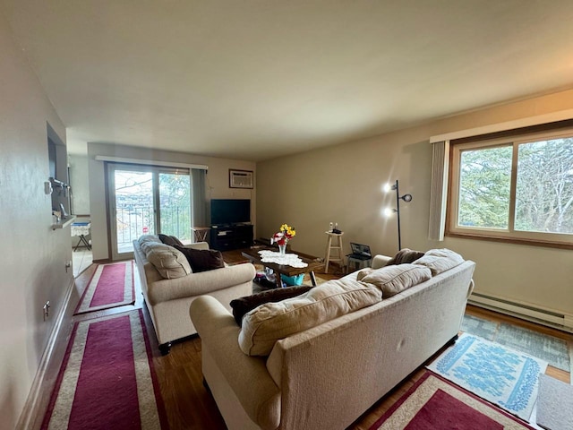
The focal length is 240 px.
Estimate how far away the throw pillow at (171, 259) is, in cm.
194.6
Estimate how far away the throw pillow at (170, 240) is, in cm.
282.6
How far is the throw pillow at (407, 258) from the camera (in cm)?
221.9
